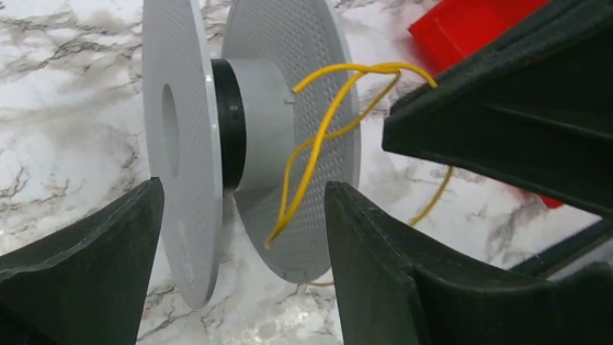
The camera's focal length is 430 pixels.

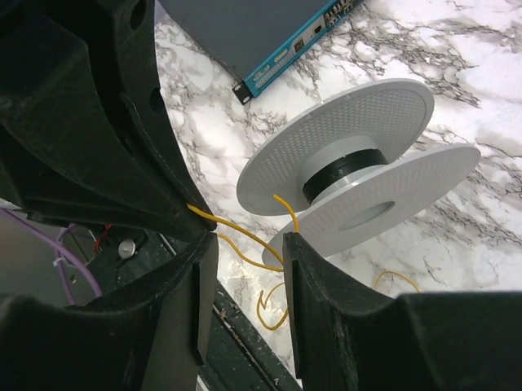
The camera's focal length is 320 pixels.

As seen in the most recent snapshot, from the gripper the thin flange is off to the right.
